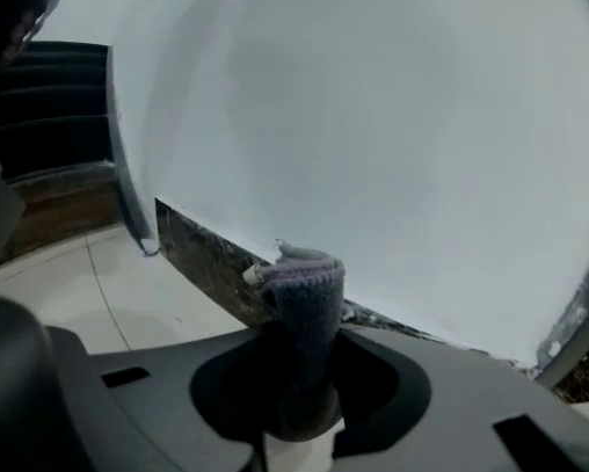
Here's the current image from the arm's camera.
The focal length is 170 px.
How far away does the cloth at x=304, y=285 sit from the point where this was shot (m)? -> Depth: 0.076m.
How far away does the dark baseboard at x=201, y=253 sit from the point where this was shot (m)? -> Depth: 0.235m.
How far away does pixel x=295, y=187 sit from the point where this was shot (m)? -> Depth: 0.154m.
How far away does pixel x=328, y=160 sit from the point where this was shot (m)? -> Depth: 0.132m.
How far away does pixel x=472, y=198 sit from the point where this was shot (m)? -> Depth: 0.085m.
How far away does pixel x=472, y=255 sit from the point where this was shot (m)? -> Depth: 0.093m.
